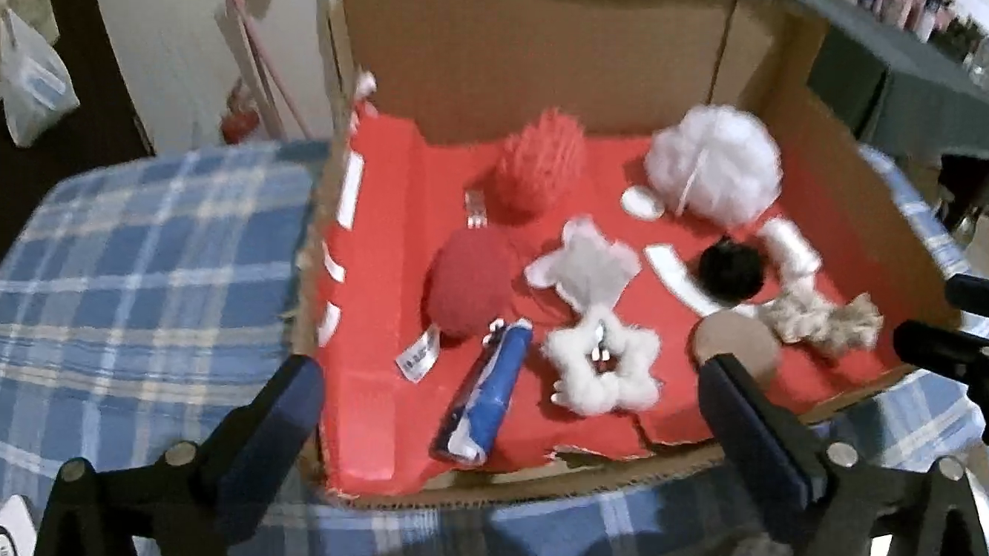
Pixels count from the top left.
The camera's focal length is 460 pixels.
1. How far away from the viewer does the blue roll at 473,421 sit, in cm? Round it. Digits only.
18
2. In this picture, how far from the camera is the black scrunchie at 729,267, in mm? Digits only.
242
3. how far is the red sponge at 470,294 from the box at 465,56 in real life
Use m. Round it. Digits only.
0.17
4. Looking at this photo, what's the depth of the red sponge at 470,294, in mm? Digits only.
224
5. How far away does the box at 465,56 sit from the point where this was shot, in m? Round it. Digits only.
0.30
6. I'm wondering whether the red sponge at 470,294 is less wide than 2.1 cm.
no
